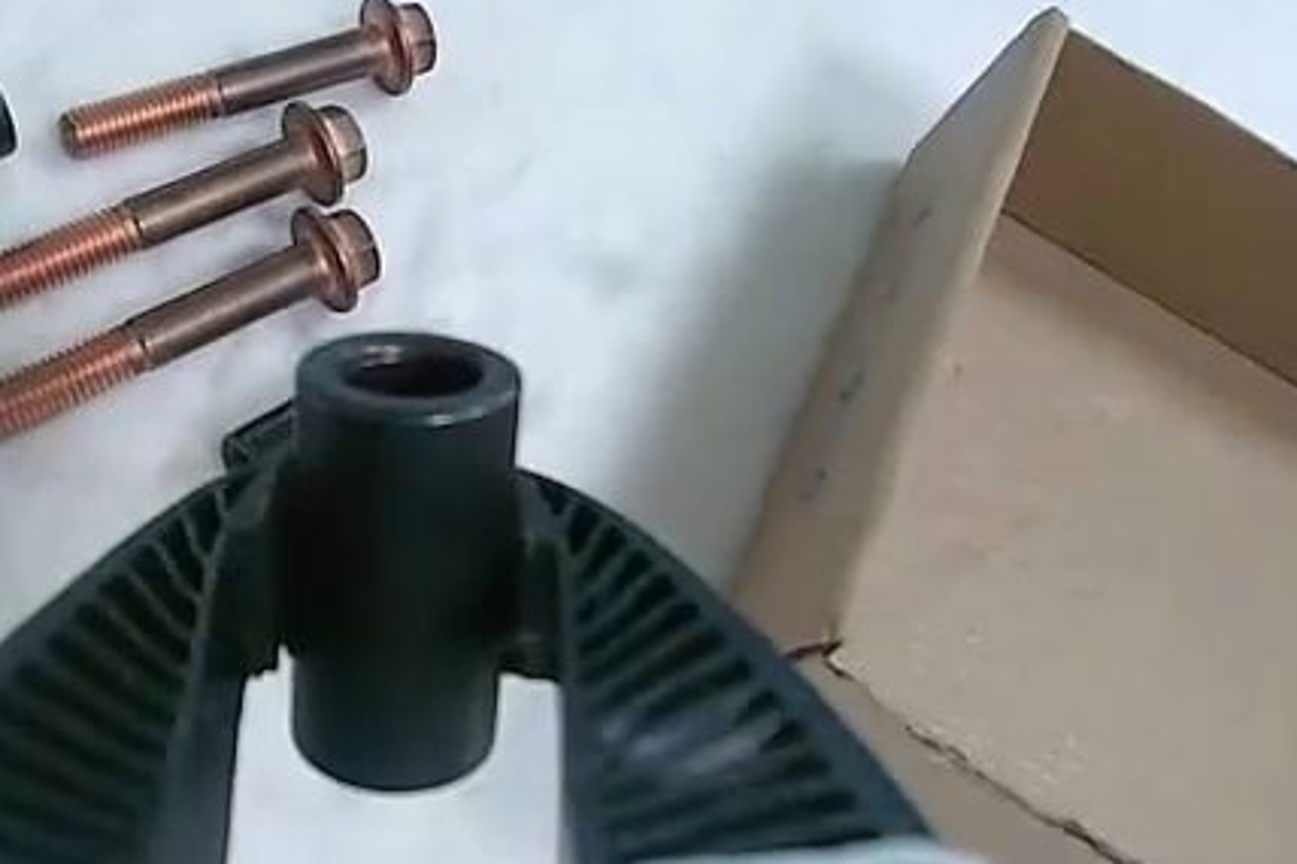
> What would you say the width of the black sleeve is? In centimetres, please. Reply in plain English.
The physical width of the black sleeve comes out to 2.3 cm.
> Estimate the physical length of the black sleeve from the picture. In centimetres, please. Reply in plain English.
Based on the photo, the length of the black sleeve is estimated at 4.3 cm.
> Which lies at a shorter distance from the camera: the cardboard box or the black sleeve? Reply in plain English.
Between the black sleeve and the cardboard box, the nearer to the camera turns out to be the black sleeve.
